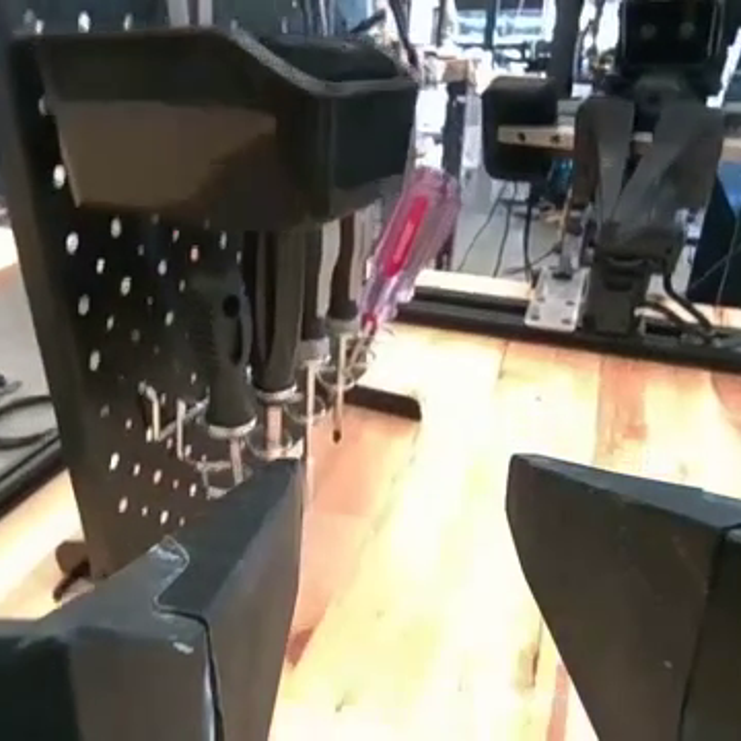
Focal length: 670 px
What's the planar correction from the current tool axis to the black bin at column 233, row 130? 4.2 centimeters to the left, 5.7 centimeters up
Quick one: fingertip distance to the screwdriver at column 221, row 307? About 17.6 centimeters
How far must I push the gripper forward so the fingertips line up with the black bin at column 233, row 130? About 10.3 centimeters
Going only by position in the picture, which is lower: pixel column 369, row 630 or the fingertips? Pixel column 369, row 630
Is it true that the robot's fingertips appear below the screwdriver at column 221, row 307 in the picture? Yes
